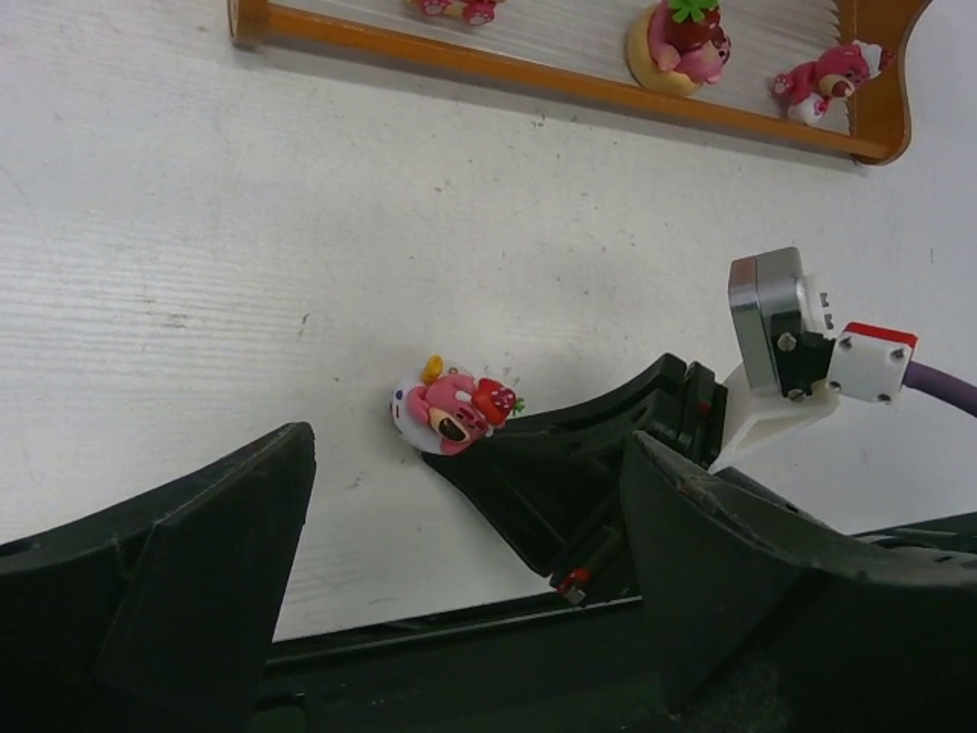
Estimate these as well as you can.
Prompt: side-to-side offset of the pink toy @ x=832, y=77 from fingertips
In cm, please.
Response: 24.0 centimeters right.

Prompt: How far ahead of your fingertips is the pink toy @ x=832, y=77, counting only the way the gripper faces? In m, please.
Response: Approximately 0.341 meters.

